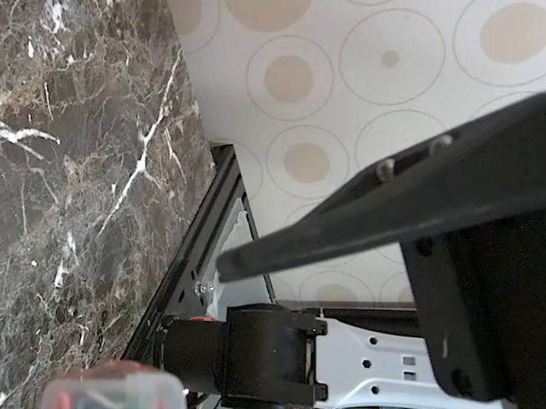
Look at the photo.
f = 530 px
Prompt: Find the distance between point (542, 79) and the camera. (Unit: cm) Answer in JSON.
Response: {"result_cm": 65.5}

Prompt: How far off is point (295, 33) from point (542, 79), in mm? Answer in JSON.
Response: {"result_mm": 250}

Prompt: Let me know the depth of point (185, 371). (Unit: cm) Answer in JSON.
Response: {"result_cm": 47.8}

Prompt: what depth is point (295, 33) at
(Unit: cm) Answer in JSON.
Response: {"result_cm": 65.8}

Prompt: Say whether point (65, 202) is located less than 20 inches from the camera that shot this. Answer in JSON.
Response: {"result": true}

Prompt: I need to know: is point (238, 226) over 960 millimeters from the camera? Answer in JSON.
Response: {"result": false}

